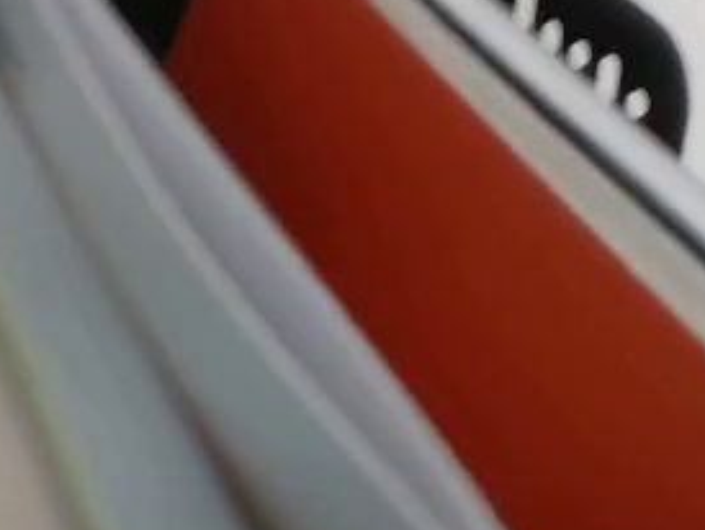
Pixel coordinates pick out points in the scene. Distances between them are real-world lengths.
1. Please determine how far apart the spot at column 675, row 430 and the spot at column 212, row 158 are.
3.9 inches
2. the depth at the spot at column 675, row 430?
11.2 inches
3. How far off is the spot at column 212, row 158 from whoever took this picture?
11.2 inches
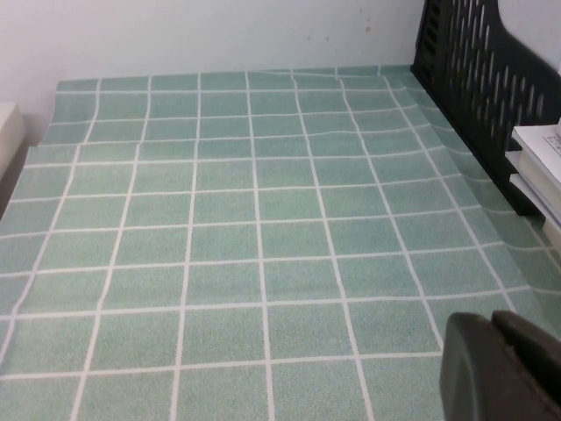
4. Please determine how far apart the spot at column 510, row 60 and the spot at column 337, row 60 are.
8.7 inches
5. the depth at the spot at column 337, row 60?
23.1 inches
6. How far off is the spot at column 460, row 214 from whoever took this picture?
15.5 inches
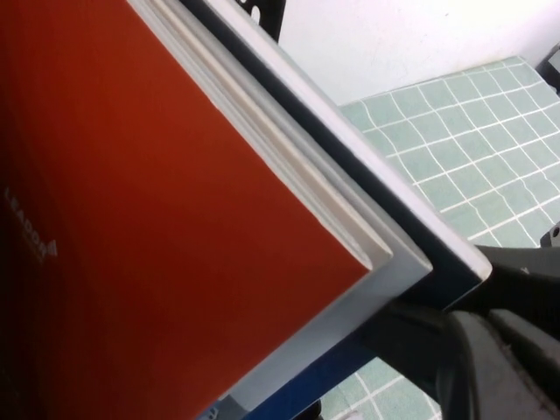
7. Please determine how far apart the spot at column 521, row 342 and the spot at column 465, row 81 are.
29.5 inches
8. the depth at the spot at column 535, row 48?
34.1 inches
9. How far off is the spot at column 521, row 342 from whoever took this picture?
3.8 inches
